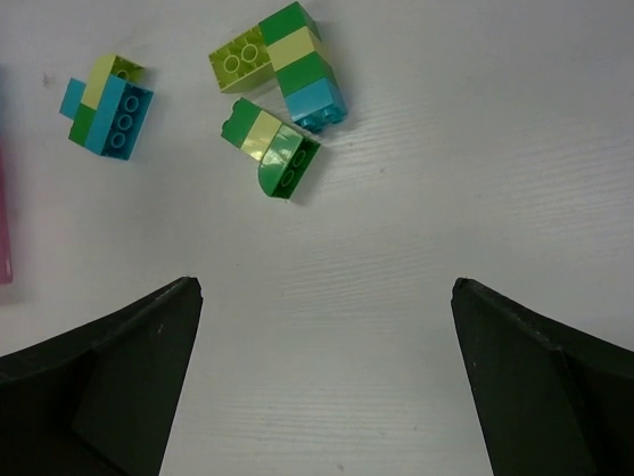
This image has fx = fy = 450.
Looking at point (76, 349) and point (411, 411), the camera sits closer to point (76, 349).
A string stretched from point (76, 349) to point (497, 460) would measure 100 mm.
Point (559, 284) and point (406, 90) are 157 mm apart.
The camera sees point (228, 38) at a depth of 347 mm.
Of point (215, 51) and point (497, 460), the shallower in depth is point (497, 460).
